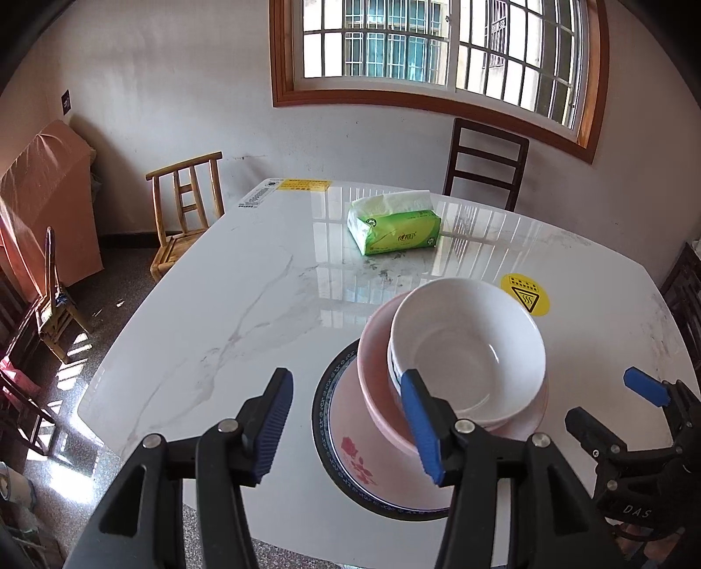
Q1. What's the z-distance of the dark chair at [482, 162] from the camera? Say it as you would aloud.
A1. Ninety-seven centimetres

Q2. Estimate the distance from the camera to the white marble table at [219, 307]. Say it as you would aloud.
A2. Thirty-five centimetres

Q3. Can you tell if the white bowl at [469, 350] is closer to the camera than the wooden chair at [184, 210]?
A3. Yes

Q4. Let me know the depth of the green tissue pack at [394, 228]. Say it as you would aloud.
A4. Thirty-nine centimetres

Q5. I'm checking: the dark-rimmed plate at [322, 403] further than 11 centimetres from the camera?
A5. Yes

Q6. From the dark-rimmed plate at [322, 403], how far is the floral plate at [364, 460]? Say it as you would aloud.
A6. Six centimetres

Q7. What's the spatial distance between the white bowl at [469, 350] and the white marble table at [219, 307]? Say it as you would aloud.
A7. Thirty-two centimetres

